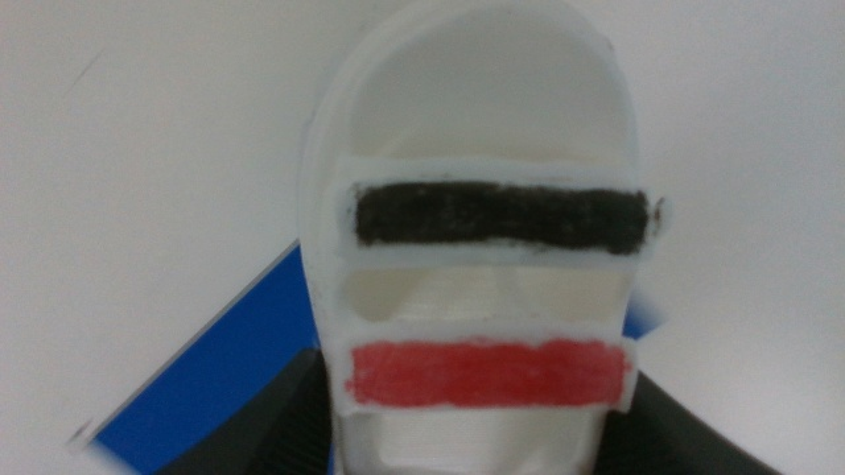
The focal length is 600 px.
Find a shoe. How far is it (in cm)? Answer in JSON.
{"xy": [482, 264], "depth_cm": 8.8}
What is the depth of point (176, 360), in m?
0.221
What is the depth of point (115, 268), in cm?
21.1
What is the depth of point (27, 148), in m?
0.201
